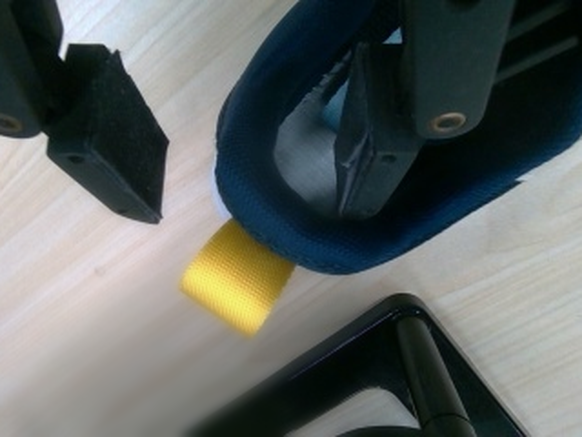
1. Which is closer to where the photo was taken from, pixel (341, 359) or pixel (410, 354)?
pixel (410, 354)
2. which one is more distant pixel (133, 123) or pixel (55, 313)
pixel (55, 313)
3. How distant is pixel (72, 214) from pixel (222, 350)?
~10.7 cm
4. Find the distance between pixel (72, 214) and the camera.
~20.3 cm
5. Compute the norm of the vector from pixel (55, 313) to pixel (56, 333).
~1.3 cm
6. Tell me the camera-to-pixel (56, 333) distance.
~22.3 cm
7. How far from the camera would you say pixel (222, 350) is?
~21.4 cm
